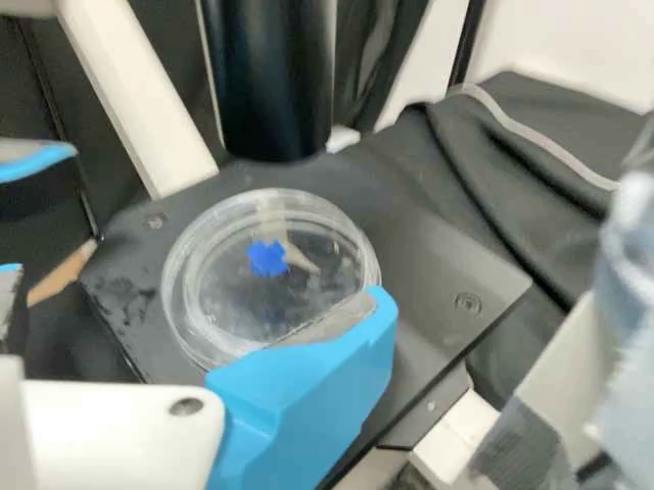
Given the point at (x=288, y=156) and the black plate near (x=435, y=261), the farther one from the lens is the black plate near (x=435, y=261).
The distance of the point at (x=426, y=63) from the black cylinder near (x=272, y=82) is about one hundred three centimetres.
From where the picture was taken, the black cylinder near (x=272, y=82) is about fifteen centimetres away.
